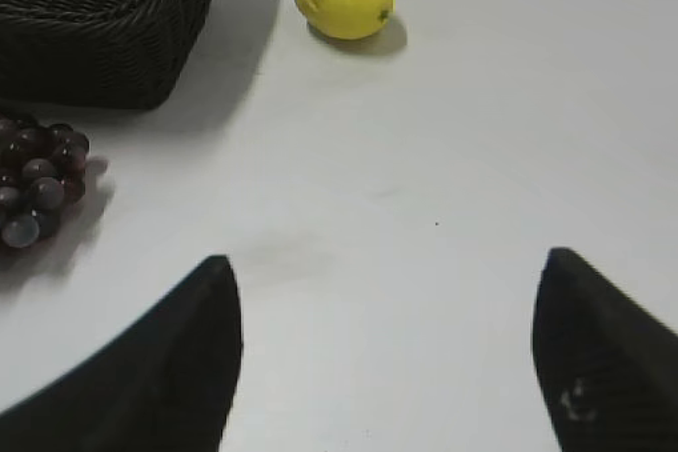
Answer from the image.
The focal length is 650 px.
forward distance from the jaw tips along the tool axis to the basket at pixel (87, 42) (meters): 0.308
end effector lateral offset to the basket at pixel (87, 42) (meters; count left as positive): +0.180
